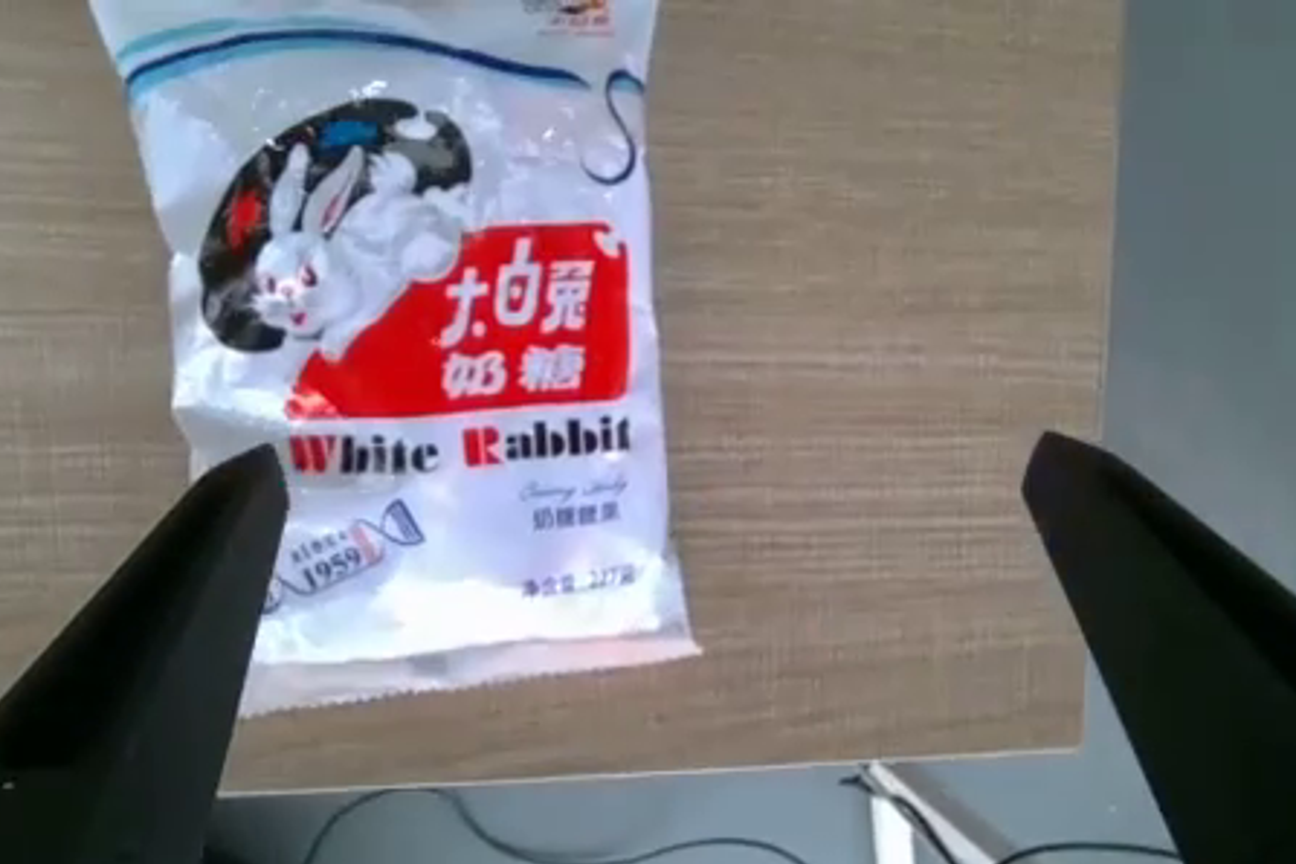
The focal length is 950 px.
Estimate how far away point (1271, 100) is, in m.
1.098
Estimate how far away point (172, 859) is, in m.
0.087
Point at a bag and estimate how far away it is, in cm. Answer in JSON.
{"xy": [395, 143], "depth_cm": 22.9}
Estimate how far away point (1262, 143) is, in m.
1.103
